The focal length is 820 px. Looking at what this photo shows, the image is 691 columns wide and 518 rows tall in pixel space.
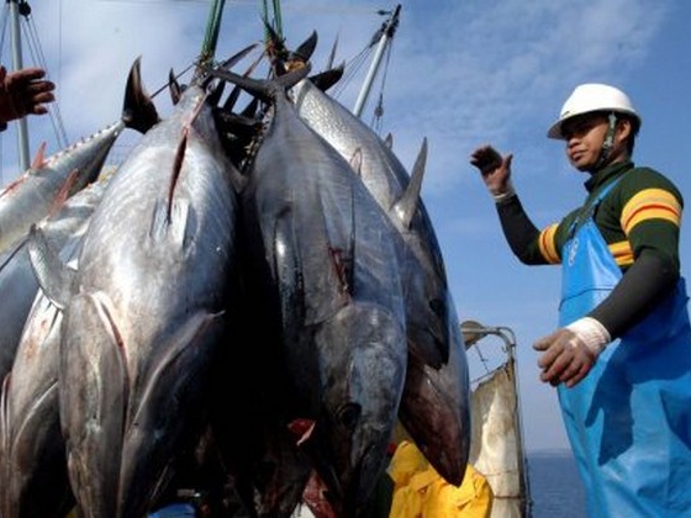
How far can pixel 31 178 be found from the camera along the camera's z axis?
2.90 metres

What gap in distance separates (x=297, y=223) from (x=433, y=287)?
412 millimetres

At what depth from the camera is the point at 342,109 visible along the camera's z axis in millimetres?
2861

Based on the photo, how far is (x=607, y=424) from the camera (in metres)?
2.68

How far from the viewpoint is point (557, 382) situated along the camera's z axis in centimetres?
225

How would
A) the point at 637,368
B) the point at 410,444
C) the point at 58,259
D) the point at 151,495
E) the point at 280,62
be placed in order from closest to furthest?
the point at 151,495, the point at 58,259, the point at 637,368, the point at 280,62, the point at 410,444

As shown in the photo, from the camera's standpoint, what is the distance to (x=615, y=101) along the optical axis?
10.0 feet

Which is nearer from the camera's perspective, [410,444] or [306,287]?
[306,287]

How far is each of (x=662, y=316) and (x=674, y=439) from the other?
39 centimetres

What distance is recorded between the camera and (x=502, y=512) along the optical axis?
8.34 meters

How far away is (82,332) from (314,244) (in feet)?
1.97

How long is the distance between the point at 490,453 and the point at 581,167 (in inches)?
236

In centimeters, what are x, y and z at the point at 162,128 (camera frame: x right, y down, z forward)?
(-53, -38, 236)

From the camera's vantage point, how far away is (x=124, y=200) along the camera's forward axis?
2040 millimetres

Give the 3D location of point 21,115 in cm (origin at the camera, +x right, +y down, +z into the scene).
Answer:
(-118, -52, 296)

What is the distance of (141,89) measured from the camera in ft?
8.48

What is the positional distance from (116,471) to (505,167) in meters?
2.46

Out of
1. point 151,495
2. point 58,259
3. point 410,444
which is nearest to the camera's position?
point 151,495

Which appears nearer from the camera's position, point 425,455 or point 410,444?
point 425,455

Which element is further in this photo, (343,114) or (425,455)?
(343,114)

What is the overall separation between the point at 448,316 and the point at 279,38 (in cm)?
164

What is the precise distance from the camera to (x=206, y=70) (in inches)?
113

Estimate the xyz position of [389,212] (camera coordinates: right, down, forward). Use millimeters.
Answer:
(129, -136, 2401)
